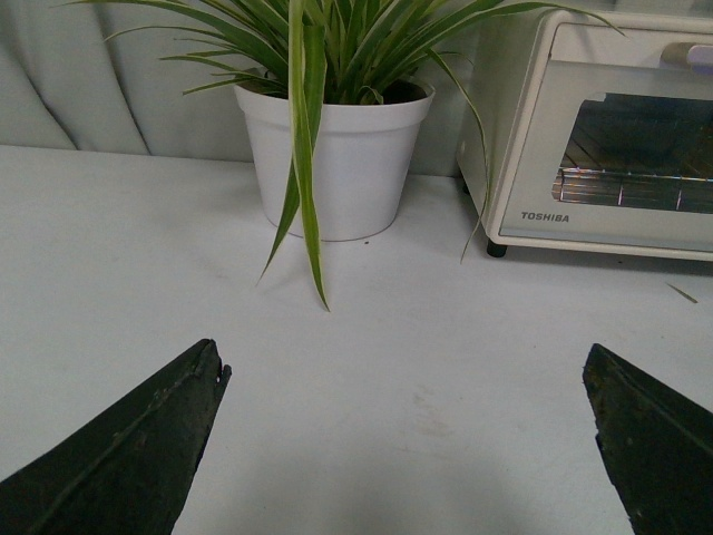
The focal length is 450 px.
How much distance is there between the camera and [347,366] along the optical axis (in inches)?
11.37

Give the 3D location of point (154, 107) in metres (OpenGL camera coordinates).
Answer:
(-0.243, 0.201, -0.533)

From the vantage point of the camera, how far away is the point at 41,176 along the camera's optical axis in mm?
506

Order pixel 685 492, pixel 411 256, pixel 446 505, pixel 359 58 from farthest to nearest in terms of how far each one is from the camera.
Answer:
pixel 411 256
pixel 359 58
pixel 446 505
pixel 685 492

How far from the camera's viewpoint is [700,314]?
360 millimetres

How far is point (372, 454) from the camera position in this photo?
235mm

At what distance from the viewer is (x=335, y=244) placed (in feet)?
1.376

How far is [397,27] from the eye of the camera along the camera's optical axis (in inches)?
14.43

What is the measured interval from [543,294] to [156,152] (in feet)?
1.617

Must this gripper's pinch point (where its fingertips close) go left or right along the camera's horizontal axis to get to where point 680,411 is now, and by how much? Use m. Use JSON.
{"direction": "right", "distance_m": 0.046}

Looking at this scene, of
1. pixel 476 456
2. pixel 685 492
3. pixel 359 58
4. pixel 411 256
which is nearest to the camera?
pixel 685 492

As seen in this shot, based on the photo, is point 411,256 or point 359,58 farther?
point 411,256

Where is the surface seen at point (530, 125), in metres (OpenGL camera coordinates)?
(0.127, 0.108, -0.321)

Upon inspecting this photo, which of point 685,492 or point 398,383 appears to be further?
point 398,383

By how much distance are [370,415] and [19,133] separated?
0.592 metres

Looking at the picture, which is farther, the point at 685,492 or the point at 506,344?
the point at 506,344

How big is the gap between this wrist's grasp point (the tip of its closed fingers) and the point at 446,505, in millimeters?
149

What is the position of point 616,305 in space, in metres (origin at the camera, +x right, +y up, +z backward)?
(0.214, -0.026, -0.363)

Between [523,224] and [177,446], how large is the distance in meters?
0.342

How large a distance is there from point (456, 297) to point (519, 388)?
0.099 m

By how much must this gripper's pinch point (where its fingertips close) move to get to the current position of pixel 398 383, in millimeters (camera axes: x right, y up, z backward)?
(18, -47, -177)

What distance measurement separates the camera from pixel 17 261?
0.365m

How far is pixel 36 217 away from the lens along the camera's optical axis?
0.428 meters

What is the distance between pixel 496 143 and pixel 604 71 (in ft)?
0.306

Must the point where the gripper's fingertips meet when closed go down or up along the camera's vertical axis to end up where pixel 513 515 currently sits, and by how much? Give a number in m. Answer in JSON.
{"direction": "down", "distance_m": 0.095}

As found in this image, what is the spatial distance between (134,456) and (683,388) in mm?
338

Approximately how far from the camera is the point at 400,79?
1.403 ft
